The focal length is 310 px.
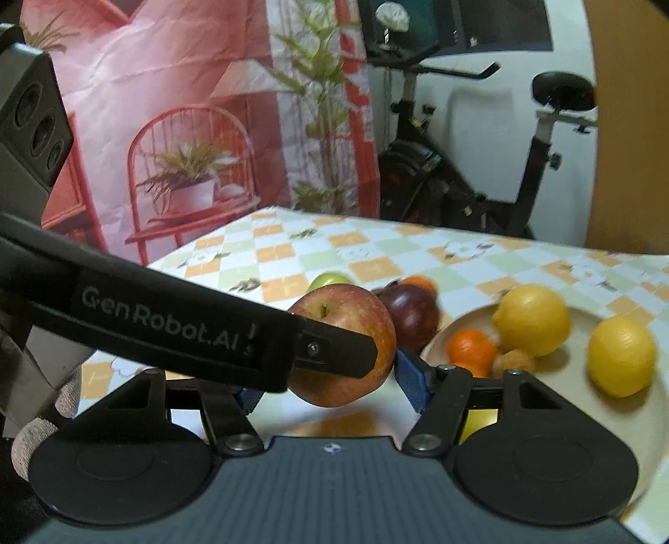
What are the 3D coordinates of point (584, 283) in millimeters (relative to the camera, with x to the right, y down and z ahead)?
(304, 9, 288)

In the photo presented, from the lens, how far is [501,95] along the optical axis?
0.976 meters

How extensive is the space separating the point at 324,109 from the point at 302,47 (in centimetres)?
25.1

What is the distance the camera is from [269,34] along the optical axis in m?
0.794

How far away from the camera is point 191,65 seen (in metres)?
0.713

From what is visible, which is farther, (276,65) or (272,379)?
(276,65)

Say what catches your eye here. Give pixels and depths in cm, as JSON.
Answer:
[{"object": "cream plate", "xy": [577, 373], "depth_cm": 17.7}]

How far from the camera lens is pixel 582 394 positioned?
15.9 centimetres

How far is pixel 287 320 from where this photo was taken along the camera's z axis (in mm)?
68

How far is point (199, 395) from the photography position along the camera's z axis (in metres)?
0.076

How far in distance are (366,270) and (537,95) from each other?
72.4 cm

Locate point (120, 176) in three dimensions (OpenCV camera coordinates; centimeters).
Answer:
(-62.3, -29.0, 72.6)

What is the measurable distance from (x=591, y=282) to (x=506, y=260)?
0.398 feet

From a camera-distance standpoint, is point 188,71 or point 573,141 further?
point 573,141

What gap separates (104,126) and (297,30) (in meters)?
0.705

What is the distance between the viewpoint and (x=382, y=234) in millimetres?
480

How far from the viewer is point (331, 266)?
395 mm

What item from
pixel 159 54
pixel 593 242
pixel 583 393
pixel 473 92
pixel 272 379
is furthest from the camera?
pixel 473 92
